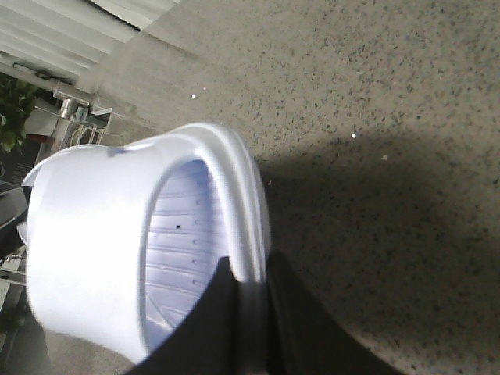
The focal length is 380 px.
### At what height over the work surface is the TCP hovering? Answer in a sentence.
The fingertips are 9.4 cm off the work surface.

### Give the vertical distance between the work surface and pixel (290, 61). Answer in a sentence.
Pixel (290, 61) is 0.0 cm above the work surface.

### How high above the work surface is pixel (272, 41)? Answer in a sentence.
Measured up from the work surface, pixel (272, 41) is at 0.0 cm.

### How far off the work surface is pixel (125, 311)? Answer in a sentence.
Pixel (125, 311) is 12.2 cm above the work surface.

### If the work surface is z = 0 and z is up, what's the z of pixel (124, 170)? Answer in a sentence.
Pixel (124, 170) is 13.2 cm above the work surface.

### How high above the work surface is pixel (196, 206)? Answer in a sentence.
Measured up from the work surface, pixel (196, 206) is at 9.8 cm.

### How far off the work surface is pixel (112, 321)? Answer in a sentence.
Pixel (112, 321) is 12.2 cm above the work surface.

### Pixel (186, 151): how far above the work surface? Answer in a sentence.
Relative to the work surface, the height of pixel (186, 151) is 12.1 cm.

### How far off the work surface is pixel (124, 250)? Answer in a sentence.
Measured up from the work surface, pixel (124, 250) is at 12.7 cm.

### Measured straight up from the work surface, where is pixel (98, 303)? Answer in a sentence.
Pixel (98, 303) is 12.7 cm above the work surface.

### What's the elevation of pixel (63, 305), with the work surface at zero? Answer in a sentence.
Pixel (63, 305) is 13.3 cm above the work surface.

